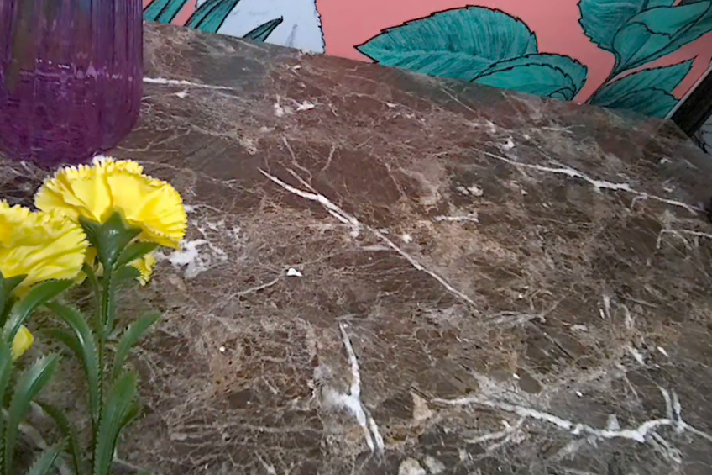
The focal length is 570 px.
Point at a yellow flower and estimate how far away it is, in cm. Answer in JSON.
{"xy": [90, 191], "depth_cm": 25.8}
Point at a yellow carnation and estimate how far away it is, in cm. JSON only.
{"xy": [34, 243], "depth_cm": 22.7}
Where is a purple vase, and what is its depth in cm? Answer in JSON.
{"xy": [44, 40], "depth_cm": 28.5}
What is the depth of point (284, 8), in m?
0.55
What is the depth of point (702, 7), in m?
0.72
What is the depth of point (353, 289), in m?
0.35
